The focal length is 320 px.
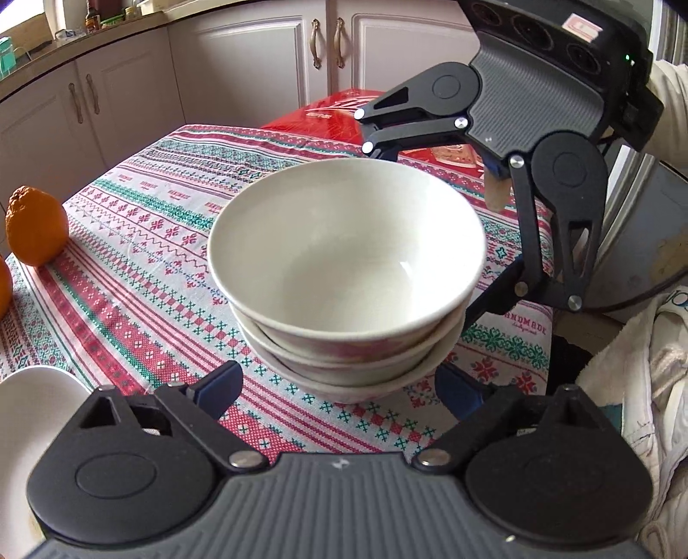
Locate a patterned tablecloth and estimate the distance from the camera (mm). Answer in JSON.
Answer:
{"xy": [142, 241], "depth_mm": 265}

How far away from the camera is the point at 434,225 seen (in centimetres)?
14.0

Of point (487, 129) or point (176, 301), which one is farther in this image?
point (176, 301)

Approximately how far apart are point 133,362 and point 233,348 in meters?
0.075

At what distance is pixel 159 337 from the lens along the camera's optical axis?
0.196m

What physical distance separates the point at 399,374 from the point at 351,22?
829 mm

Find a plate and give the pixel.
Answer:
(38, 395)

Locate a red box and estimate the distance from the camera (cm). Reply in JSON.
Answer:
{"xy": [339, 116], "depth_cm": 48.5}

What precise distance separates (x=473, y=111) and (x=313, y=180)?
0.098m

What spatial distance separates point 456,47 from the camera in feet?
1.766

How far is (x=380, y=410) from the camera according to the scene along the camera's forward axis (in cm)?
16.7

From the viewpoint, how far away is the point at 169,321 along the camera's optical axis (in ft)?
0.670

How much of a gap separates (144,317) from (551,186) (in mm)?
268

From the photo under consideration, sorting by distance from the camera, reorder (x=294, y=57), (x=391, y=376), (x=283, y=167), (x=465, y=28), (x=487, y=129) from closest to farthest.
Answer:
(x=391, y=376), (x=487, y=129), (x=283, y=167), (x=465, y=28), (x=294, y=57)

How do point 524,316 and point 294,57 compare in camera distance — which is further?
point 294,57

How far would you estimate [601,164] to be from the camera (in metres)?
0.105

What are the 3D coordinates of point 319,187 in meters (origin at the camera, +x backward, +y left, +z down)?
(-0.159, 0.011, -0.052)

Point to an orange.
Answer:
(36,225)

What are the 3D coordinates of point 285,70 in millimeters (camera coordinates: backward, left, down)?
(-738, 155, -613)

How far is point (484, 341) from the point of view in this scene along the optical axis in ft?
0.637

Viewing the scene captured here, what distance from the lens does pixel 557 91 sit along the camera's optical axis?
11.1 cm
